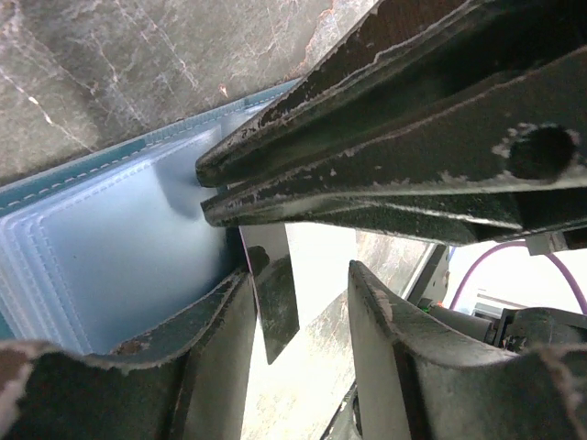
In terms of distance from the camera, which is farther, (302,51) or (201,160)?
(302,51)

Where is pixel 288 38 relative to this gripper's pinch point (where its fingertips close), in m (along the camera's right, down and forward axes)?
(-0.004, -0.089, 0.003)

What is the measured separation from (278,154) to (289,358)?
12.8 centimetres

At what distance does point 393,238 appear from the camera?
28.7cm

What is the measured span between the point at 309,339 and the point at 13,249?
158 millimetres

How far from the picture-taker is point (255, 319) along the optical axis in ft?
0.455

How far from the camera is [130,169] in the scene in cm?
9.3

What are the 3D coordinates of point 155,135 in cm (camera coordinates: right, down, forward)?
(-3.9, -2.4, 11.3)

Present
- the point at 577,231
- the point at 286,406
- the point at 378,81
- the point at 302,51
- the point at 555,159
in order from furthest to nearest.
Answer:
the point at 286,406 → the point at 302,51 → the point at 577,231 → the point at 378,81 → the point at 555,159

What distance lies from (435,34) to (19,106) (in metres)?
0.085

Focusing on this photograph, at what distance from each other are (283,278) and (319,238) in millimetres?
26

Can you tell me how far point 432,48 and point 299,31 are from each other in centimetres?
10.0

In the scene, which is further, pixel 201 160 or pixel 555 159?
pixel 201 160

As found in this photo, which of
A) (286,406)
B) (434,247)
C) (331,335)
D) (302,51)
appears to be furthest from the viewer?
(434,247)

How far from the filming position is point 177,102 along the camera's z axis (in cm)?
11.7

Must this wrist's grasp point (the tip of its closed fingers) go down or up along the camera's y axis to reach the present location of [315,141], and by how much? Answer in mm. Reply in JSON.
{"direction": "up", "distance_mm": 38}

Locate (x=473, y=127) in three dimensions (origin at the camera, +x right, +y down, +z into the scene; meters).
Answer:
(0.029, -0.015, 0.062)

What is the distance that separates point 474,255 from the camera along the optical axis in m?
0.499

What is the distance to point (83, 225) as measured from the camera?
3.35 inches

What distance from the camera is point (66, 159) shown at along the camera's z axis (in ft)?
0.310

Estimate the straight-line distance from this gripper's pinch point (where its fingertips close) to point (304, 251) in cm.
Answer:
1.4

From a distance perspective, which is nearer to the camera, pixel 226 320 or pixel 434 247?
pixel 226 320

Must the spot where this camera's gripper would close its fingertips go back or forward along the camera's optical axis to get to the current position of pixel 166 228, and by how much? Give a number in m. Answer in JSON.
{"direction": "back", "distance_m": 0.044}

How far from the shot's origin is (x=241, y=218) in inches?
3.96

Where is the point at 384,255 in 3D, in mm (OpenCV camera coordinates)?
(65, 25, 278)

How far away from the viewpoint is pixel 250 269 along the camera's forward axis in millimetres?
134

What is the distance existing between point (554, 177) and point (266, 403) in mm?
168
